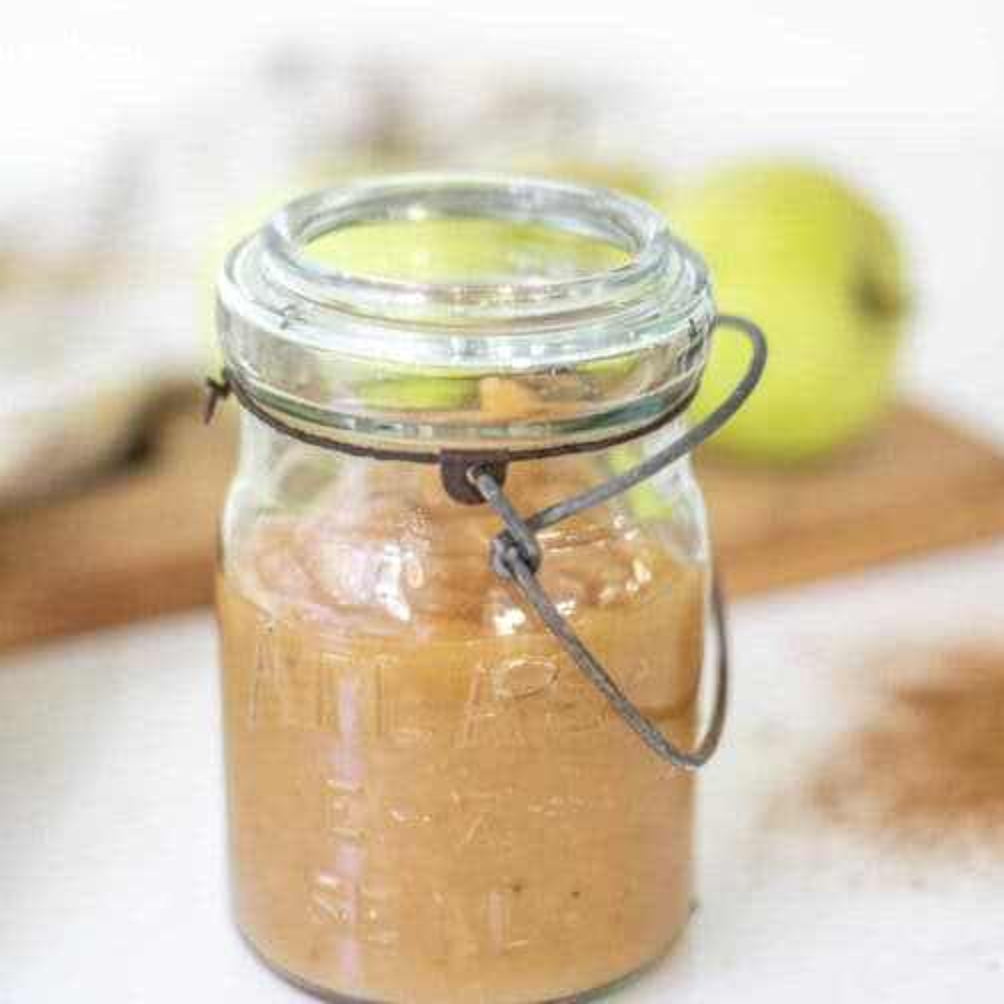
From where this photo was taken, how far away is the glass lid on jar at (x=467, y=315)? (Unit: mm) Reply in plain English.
From where the picture was taken, the glass lid on jar at (x=467, y=315) is about 509 mm away.
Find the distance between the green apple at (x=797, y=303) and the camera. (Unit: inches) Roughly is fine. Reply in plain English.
From the lens, the green apple at (x=797, y=303) is about 29 in away.
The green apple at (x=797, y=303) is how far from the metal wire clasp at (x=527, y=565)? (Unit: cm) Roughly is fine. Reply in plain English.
The distance separating the metal wire clasp at (x=527, y=565) and the green apple at (x=797, y=303) is roughly 25 cm.
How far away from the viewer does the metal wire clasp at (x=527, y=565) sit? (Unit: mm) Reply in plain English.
The depth of the metal wire clasp at (x=527, y=565) is 511 mm.
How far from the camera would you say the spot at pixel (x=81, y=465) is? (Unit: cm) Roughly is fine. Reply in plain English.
Looking through the camera, the spot at pixel (x=81, y=465) is about 73 cm away.
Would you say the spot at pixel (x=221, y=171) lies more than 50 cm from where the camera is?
Yes.
